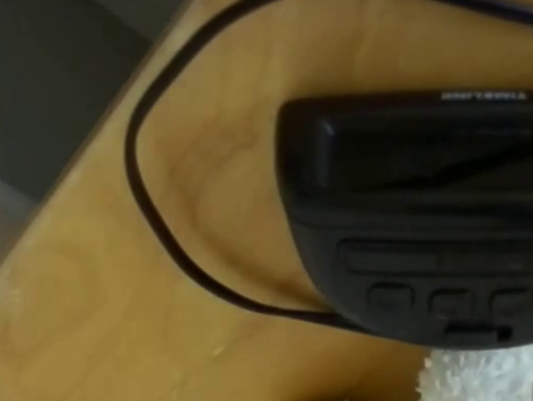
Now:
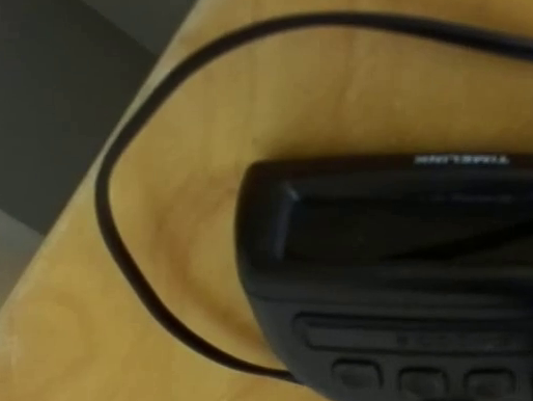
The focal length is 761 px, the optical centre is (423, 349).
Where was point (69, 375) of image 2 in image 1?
[71, 325]
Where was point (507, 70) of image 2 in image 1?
[502, 33]
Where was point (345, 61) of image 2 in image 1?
[356, 23]
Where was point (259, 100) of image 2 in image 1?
[274, 58]
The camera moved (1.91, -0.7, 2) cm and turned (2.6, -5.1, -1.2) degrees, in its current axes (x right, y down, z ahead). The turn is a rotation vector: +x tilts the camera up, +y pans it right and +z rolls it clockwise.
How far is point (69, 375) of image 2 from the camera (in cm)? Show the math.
In image 1: (71, 325)
Lens distortion: small
Corrected for the turn = (71, 325) rotated by (-2.6, 5.1, 1.2) degrees = (151, 353)
Shift in x = 151 - 69 = 82 px
Pixels from centre = 151 - 423 = -272 px
Depth = (focal length * move right - pixels from centre * move ahead) / shift = (761 * 1.91 - (-272) * 2) / 82 = (1453.51 - (-544)) / 82 = 1997.51 / 82 = 24.4 cm
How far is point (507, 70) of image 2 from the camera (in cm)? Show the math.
In image 1: (502, 33)
Lens distortion: small
Corrected for the turn = (502, 33) rotated by (-2.6, 5.1, 1.2) degrees = (576, 71)
Shift in x = 576 - 507 = 69 px
Pixels from centre = 576 - 423 = 153 px
Depth = (focal length * move right - pixels from centre * move ahead) / shift = (761 * 1.91 - 153 * 2) / 69 = (1453.51 - 306) / 69 = 1147.51 / 69 = 16.6 cm
